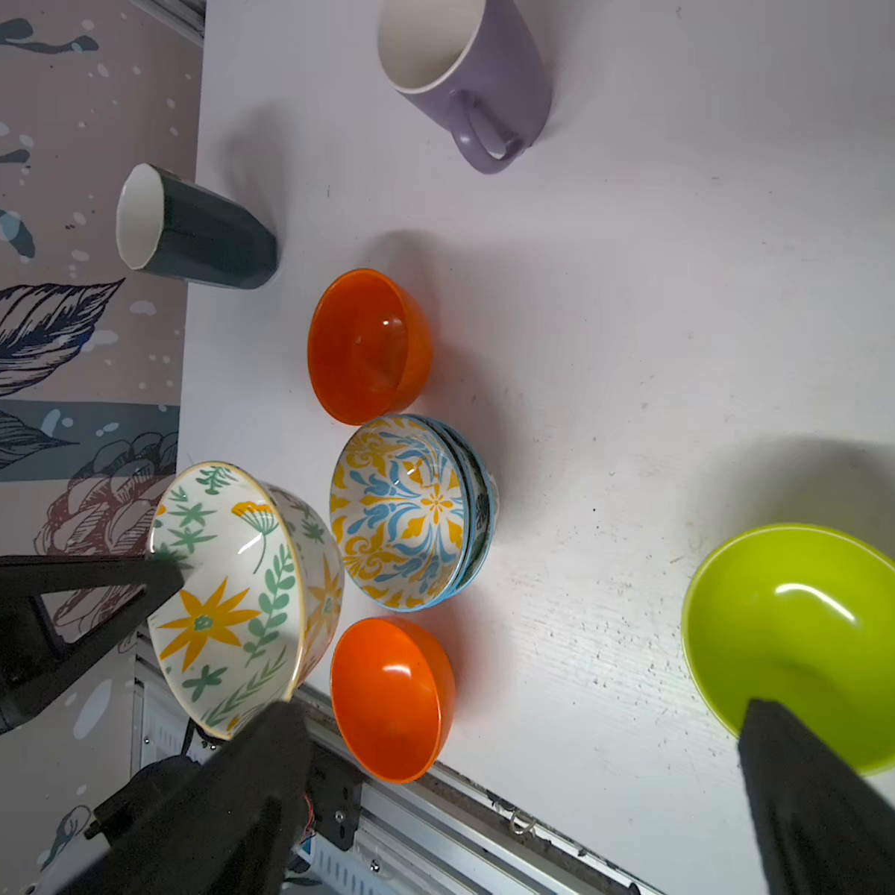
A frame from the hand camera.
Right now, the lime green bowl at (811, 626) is 243 mm from the gripper tips.
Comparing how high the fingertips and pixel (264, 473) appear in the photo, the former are lower.
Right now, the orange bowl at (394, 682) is 351 mm from the gripper tips.
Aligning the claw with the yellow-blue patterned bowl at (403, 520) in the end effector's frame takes 89 mm left and 126 mm down.
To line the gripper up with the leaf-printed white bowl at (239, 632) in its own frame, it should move 153 mm left and 117 mm down.
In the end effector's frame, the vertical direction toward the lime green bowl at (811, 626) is down.
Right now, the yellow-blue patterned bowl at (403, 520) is 290 mm from the gripper tips.
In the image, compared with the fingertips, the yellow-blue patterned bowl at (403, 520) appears higher.
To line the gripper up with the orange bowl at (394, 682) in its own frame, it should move 105 mm left and 254 mm down.
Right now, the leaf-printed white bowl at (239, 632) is 235 mm from the gripper tips.
